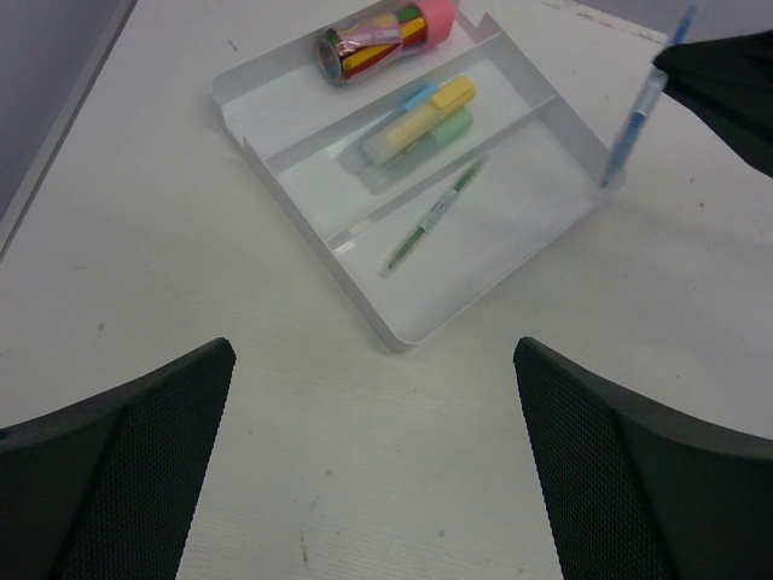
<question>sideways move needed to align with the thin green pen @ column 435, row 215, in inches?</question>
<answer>right: 1.8 inches</answer>
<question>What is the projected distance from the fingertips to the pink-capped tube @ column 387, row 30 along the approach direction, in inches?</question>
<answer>13.9 inches</answer>
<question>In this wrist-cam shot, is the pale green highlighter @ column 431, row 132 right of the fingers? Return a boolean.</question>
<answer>true</answer>
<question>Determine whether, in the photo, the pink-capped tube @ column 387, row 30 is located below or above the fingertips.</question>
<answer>above</answer>
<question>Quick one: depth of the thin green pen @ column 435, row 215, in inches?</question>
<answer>15.9 inches</answer>
